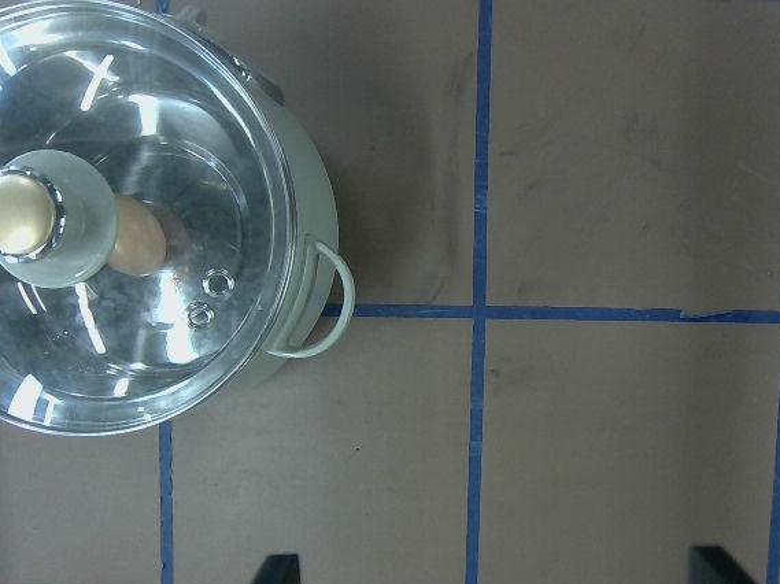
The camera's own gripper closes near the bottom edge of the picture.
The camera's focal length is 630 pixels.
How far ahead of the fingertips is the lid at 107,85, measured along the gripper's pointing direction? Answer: The lid at 107,85: 26.0 centimeters.
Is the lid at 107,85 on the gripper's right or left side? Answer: Left, I think.
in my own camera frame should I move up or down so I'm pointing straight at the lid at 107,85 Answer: Looks like up.
